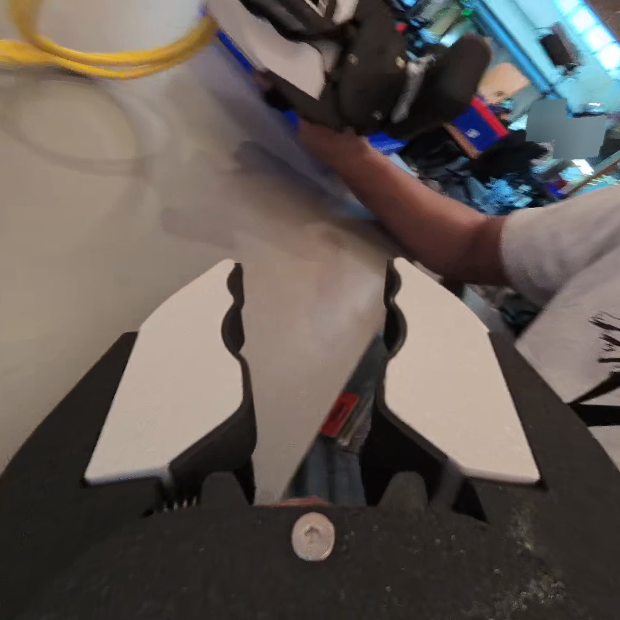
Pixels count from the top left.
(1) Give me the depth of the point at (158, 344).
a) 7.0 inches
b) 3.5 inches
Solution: b
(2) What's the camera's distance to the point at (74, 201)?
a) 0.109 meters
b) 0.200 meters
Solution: b
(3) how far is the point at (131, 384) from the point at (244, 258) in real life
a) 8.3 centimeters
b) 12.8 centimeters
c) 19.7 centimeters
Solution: c
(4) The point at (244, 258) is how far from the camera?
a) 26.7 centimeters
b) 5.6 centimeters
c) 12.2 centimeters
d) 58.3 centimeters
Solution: a
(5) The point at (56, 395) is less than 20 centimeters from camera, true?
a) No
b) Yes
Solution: b
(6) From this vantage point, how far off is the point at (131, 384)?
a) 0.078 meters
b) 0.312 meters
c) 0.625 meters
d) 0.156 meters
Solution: a
